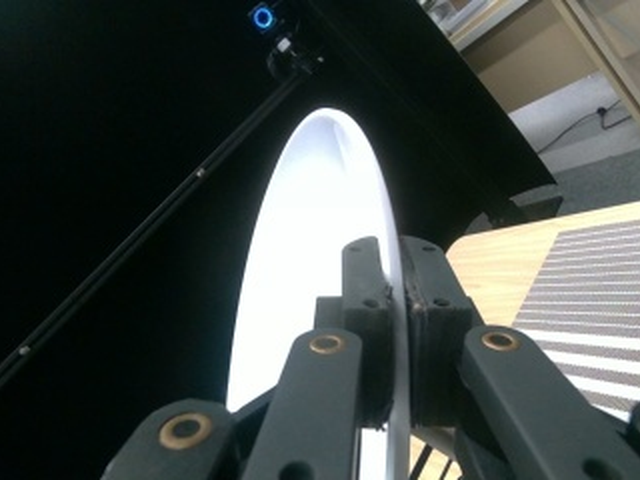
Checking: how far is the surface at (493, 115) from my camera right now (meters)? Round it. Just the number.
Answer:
1.4
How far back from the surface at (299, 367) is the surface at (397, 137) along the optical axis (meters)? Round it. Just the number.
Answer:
1.5
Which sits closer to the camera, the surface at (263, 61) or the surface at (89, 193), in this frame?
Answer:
surface at (89, 193)
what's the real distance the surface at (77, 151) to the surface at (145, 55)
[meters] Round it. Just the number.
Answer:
0.3
